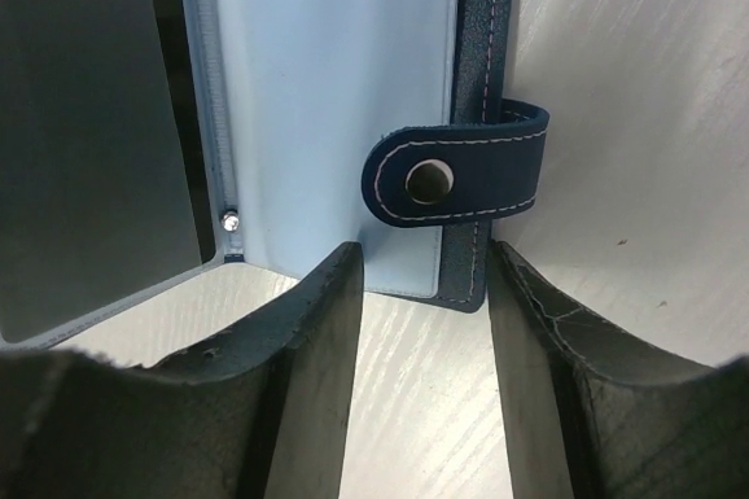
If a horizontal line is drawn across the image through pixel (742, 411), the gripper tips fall above it.
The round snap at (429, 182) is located 1.6 inches from the end effector's fingertips.
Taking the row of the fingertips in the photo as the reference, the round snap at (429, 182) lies above it.
